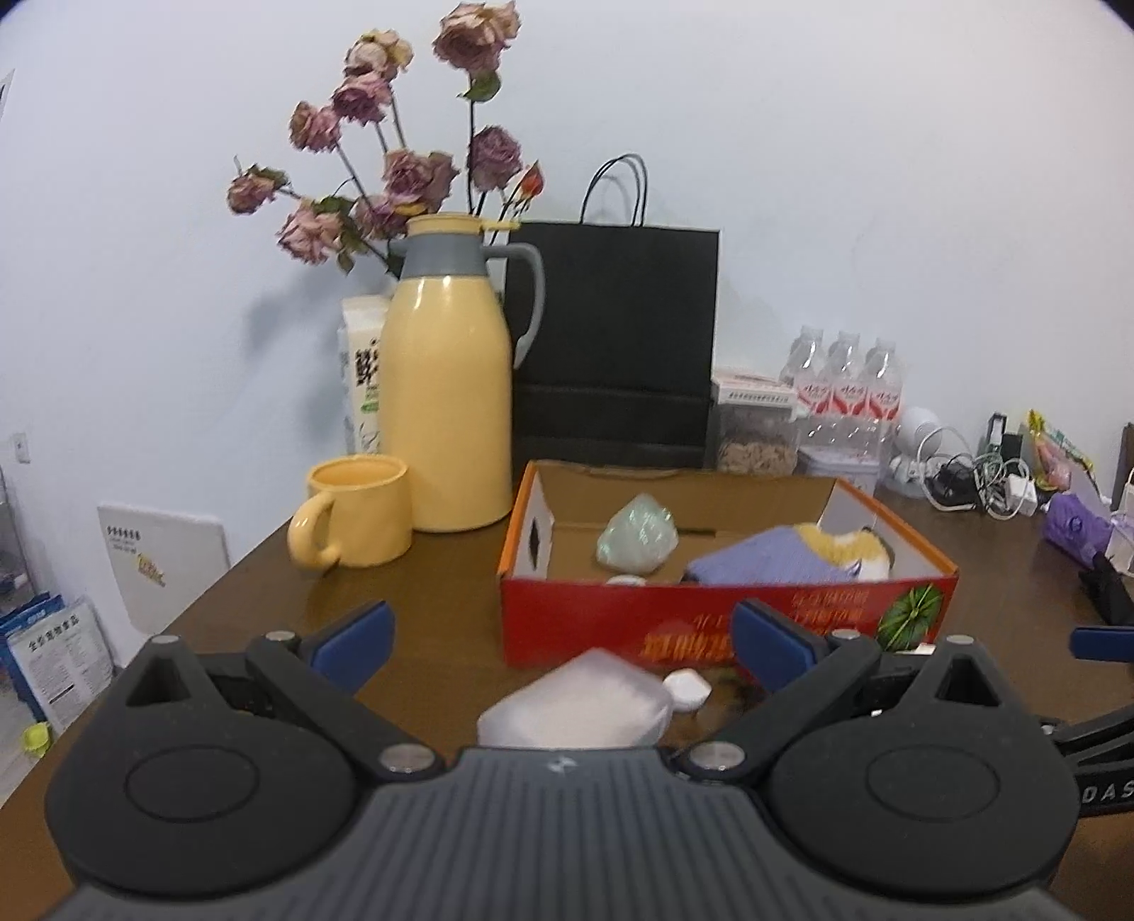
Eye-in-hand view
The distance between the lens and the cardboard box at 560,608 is 12.2 inches.
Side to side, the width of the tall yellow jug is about 5.2 inches.
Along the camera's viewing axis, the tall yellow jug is 18.9 inches out.
